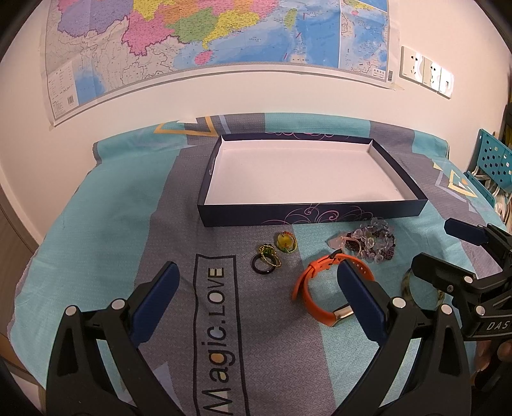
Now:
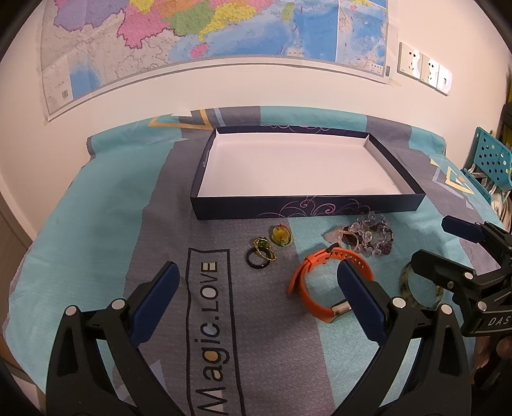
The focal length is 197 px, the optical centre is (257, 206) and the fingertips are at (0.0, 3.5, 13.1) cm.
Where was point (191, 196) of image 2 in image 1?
[198, 203]
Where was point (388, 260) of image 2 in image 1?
[390, 265]
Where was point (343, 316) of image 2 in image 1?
[345, 319]
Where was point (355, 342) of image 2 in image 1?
[356, 345]
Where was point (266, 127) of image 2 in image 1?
[270, 134]
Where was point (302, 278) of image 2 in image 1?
[306, 283]
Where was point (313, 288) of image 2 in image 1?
[316, 293]
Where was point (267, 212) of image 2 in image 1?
[272, 219]
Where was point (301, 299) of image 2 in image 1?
[305, 303]
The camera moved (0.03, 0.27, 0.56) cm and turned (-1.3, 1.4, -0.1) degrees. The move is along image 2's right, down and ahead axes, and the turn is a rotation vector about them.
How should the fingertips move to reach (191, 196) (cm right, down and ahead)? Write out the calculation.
Same point in image 1: (198, 203)
Lens distortion: small
Corrected for the turn = (198, 203) rotated by (1.3, -1.4, 0.1) degrees = (193, 198)
Shift in x = 193 − 191 = 2 px, too small to triangulate
Estimated depth ≈ 18.9 cm
Right of the camera ≈ -6.6 cm
Down from the camera ≈ -1.1 cm
From the fingertips = (right, down, depth) − fingertips = (-6.6, -1.1, 18.9) − (0.0, 3.5, 13.1) = (-6.6, -4.6, 5.8) cm
Would closing now pinch that exact spot? no
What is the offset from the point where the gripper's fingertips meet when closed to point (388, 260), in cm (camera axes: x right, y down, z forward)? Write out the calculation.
Same point in image 1: (390, 265)
Lens distortion: too large to triangulate
Estimated depth ≈ 16.6 cm
Right of the camera ≈ 13.6 cm
Down from the camera ≈ 5.6 cm
From the fingertips = (right, down, depth) − fingertips = (13.6, 5.6, 16.6) − (0.0, 3.5, 13.1) = (13.6, 2.1, 3.5) cm
Would closing now pinch that exact spot? no
